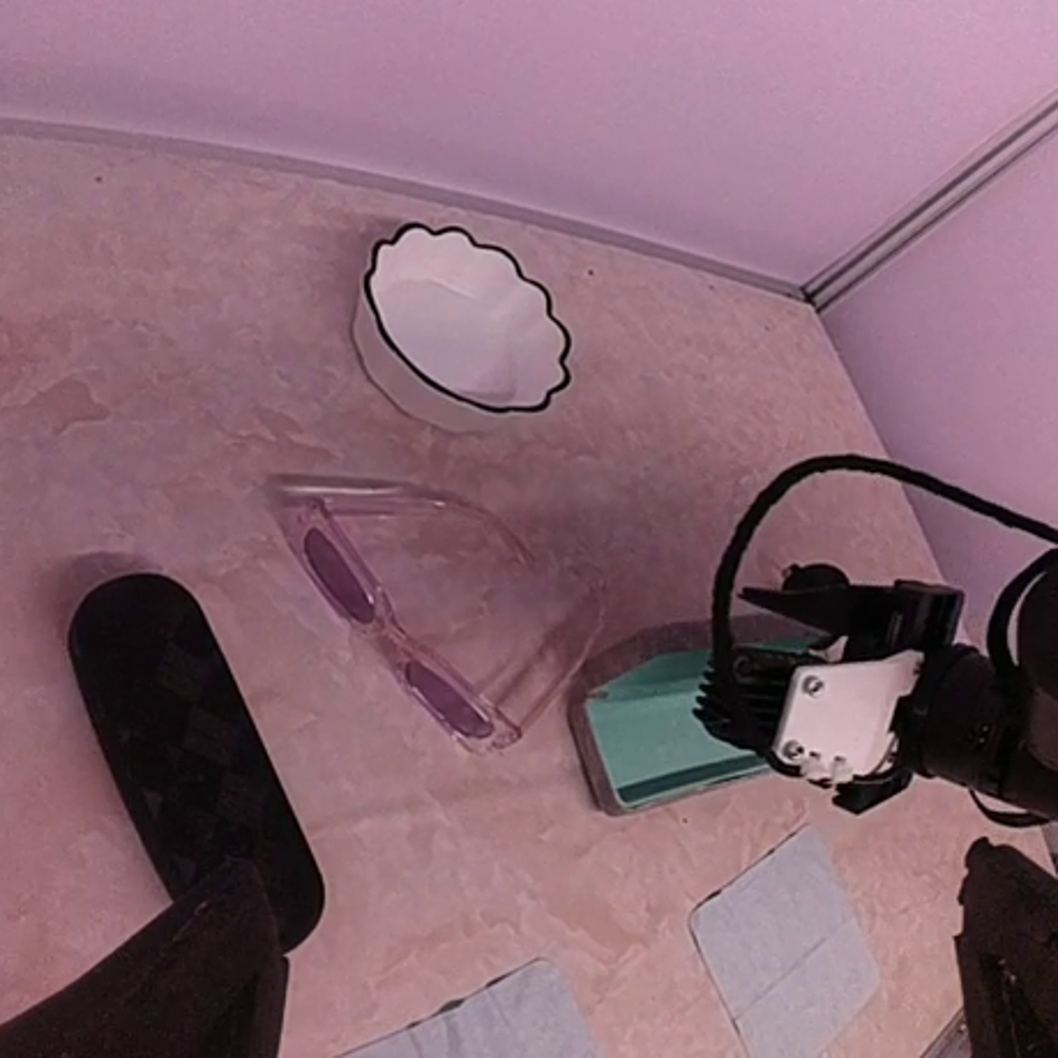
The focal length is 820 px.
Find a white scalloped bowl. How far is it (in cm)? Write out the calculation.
Position in the image: (459, 337)
Opposite edges: (364, 285), (566, 386)
Size in pixels = √((566 - 364)² + (386 - 285)²) = 226 px
Actual size ≈ 13.7 cm
Distance from the camera = focal length · actual size / size in pixels = 820 · 13.7 / 226 = 49.7 cm
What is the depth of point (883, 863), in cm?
53.8
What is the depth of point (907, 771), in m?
0.320
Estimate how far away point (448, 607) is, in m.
0.416
